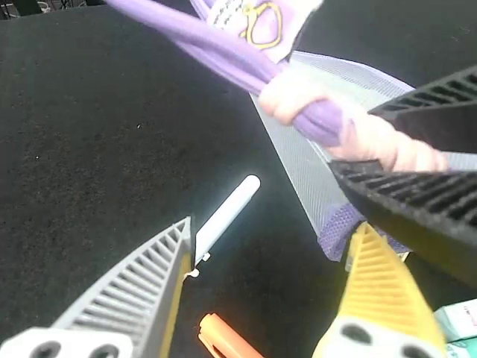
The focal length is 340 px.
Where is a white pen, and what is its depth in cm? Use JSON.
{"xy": [227, 212], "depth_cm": 23.3}
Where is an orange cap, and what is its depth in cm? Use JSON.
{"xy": [220, 339], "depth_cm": 17.4}
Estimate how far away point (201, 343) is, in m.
0.183
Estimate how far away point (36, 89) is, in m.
0.329
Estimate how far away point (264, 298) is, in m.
0.198
